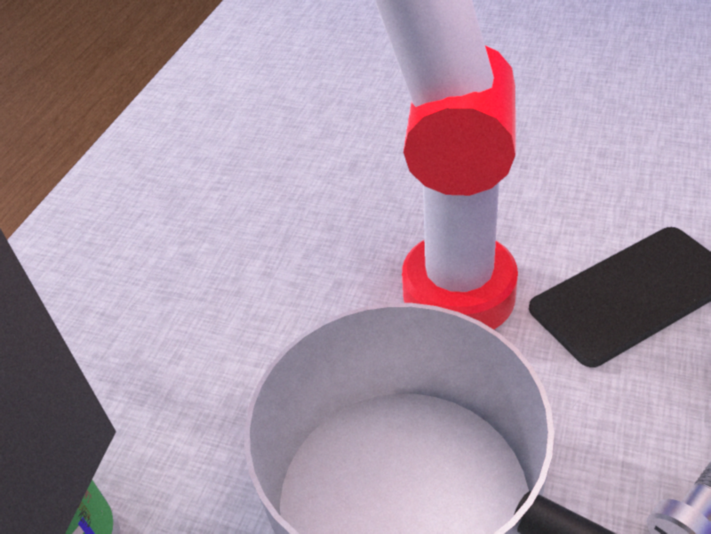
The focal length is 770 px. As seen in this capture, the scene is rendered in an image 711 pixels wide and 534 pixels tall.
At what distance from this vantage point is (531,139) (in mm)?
742

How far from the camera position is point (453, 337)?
0.490 meters

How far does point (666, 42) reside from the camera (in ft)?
2.754

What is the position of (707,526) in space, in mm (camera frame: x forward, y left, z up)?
(431, -196, -145)

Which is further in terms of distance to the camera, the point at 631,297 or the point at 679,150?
the point at 679,150

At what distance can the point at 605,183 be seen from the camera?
2.259ft

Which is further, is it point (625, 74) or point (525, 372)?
point (625, 74)

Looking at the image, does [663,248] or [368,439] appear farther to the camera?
[663,248]

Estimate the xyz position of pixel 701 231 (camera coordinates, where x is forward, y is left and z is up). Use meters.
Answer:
(0.637, -0.286, 0.029)

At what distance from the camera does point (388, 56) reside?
0.868 m

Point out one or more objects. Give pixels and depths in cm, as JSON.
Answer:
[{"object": "phone", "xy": [627, 296], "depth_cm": 58.6}]

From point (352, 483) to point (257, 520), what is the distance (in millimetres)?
65

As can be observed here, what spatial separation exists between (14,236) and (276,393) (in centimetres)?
37.1

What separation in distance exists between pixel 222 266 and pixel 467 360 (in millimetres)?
253

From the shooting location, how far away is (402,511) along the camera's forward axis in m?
0.486

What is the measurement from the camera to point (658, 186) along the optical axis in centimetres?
68.0

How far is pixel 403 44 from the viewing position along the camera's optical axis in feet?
1.417

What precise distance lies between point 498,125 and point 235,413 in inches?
10.74
